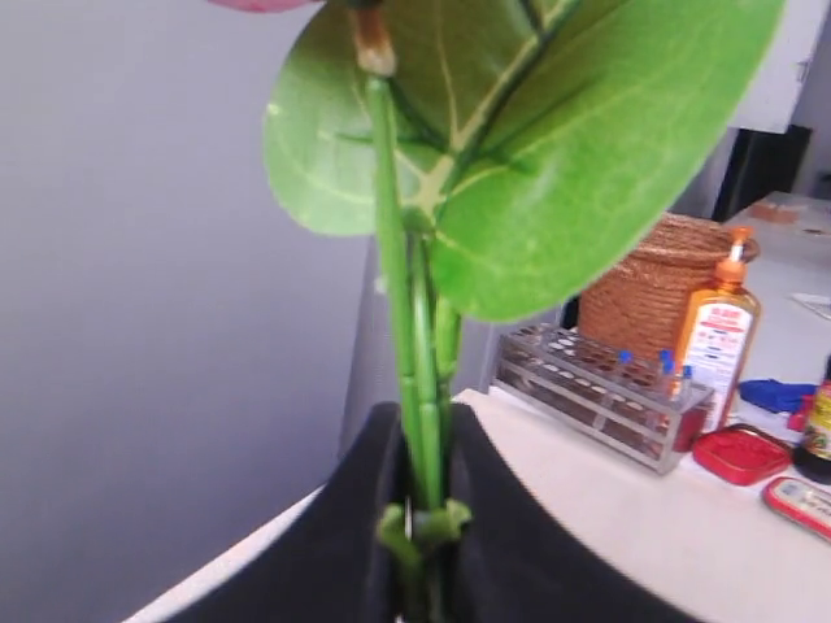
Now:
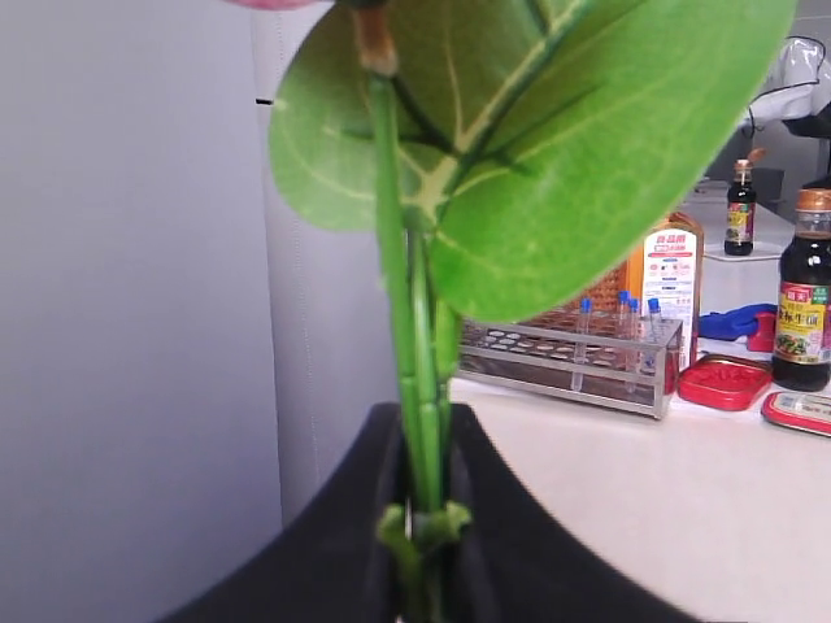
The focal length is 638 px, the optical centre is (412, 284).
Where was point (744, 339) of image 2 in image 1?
[787, 415]
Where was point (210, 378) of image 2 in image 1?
[295, 336]
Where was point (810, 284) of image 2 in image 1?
out of view
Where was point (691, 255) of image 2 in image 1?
[741, 331]
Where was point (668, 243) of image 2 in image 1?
[721, 316]
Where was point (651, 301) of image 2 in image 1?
[685, 368]
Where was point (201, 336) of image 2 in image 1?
[294, 302]
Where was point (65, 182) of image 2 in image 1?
[206, 170]
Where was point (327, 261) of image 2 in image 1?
hidden
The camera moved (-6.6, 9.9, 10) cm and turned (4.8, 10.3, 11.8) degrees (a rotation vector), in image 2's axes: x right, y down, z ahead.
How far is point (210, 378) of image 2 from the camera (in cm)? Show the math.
Match in image 1: (295, 336)
Lens distortion: small
With the camera's turn undone = (295, 336) rotated by (-4.8, -10.3, -11.8) degrees = (190, 431)
Shift in y = 431 - 378 = 53 px
Pixels from centre = 431 - 284 = 147 px
Depth = (focal length * move down - pixels from centre * move ahead) / shift = (638 * 9.9 - 147 * 10) / 53 = (6316.2 - 1470) / 53 = 4846.2 / 53 = 91.4 cm
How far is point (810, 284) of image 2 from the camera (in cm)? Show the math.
Match in image 1: out of view, so can't triangulate
Estimated depth ≈ 76.6 cm
